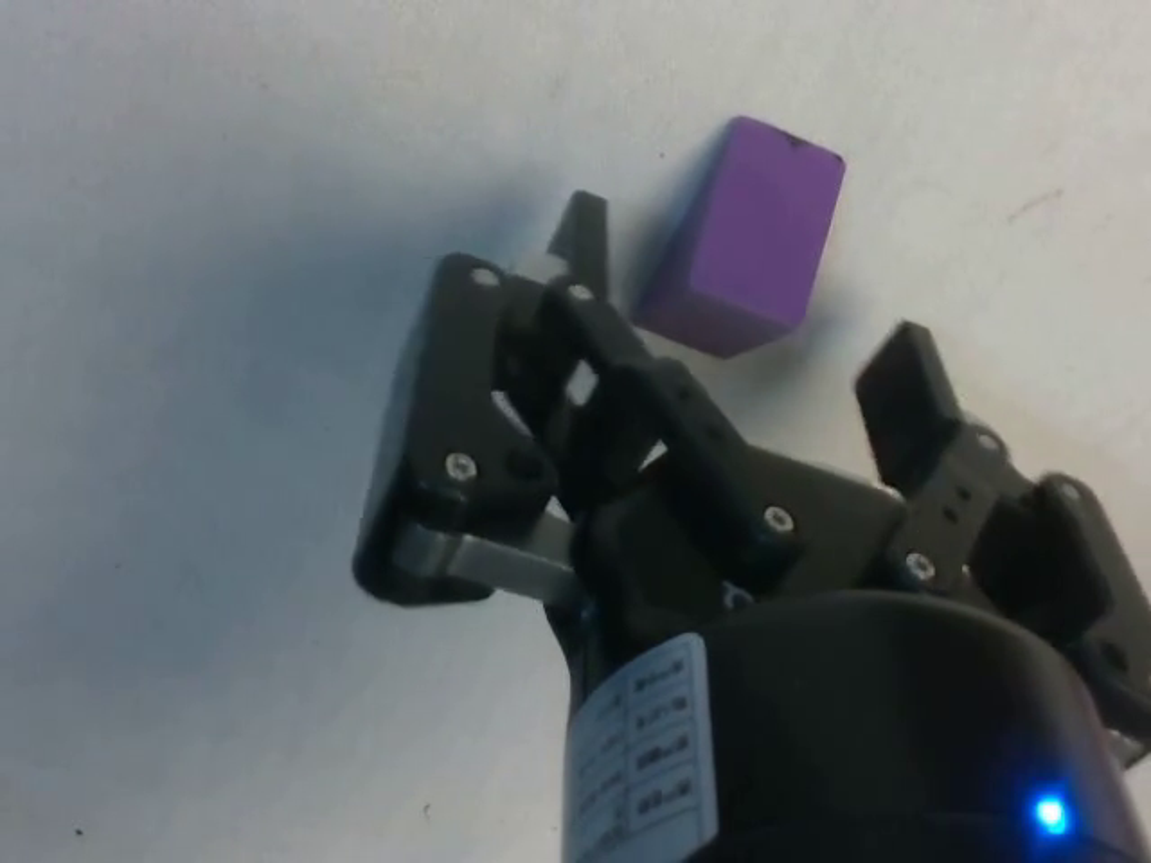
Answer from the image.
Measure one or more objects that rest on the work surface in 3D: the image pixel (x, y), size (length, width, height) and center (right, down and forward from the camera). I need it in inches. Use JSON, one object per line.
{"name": "purple block", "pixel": [738, 275], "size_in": [2.1, 1.2, 1.2], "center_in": [1.5, -1.6, 10.0]}

